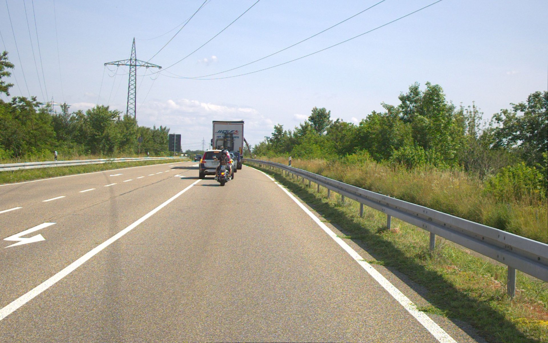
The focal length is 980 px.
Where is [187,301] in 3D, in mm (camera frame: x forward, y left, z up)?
(9824, 847, -1332)

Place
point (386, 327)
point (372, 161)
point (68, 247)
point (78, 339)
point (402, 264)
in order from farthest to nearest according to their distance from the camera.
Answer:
point (372, 161)
point (68, 247)
point (402, 264)
point (386, 327)
point (78, 339)

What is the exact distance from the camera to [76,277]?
11.5 meters

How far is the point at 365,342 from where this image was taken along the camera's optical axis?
783cm

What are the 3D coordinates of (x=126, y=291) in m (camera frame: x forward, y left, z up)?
(10.44, 1.56, -1.31)

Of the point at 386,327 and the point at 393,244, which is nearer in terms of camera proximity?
the point at 386,327

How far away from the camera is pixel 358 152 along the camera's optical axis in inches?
2726

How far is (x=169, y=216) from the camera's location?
855 inches

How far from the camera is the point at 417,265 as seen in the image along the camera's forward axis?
40.9 feet

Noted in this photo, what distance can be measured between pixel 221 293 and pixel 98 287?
135 cm

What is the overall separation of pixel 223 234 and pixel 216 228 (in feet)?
4.70

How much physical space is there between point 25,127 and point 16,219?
58.8m

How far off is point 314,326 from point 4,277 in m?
4.51

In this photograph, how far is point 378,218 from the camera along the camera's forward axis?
20.5 metres

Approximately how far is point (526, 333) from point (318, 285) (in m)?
3.46

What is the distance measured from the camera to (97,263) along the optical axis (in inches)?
509

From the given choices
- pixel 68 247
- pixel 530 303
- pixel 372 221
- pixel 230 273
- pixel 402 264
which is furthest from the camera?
pixel 372 221

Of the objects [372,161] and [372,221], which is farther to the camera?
[372,161]

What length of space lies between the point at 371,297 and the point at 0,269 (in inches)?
188

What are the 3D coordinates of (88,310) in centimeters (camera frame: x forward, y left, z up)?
(915, 172, -132)

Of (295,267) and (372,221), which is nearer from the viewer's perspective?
(295,267)

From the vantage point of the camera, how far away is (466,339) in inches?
315

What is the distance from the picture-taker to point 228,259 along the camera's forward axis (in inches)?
532
